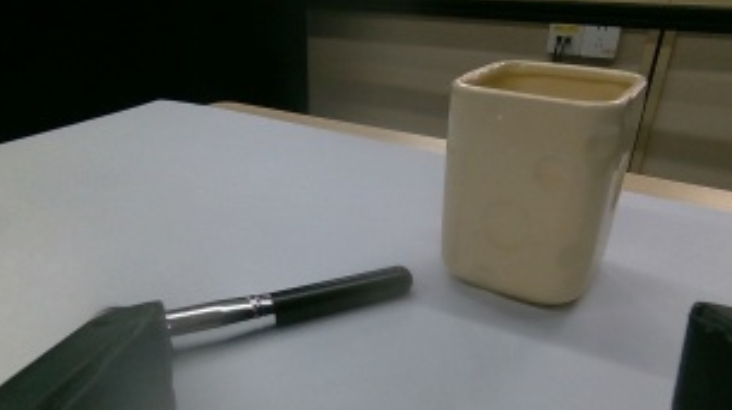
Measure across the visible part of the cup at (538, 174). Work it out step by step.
True size ≈ 13.2 cm
Opposite edges: (524, 299), (551, 63)
Size in pixels = √((551 - 524)² + (299 - 63)²) = 238 px
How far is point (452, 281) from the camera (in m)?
0.301
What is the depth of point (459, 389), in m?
0.228
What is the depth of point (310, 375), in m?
0.238
